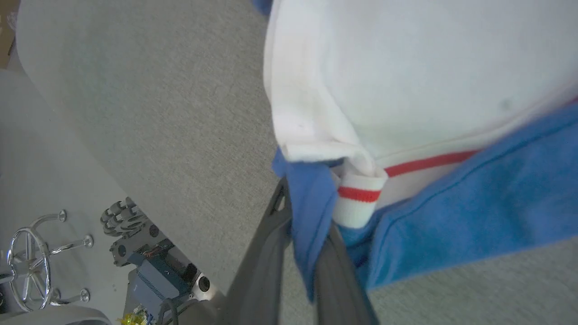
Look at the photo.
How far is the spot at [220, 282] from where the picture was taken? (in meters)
The camera is 0.136 m from the spot at [220, 282].
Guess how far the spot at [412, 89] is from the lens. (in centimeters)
Its depth is about 9.0 cm.
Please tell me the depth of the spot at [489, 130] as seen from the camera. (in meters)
Roughly 0.083 m from the viewpoint.
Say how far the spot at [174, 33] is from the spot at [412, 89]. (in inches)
Looks like 5.5 in.
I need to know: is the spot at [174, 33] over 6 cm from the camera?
Yes.
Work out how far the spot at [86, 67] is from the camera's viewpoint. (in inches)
The depth is 6.9 in.
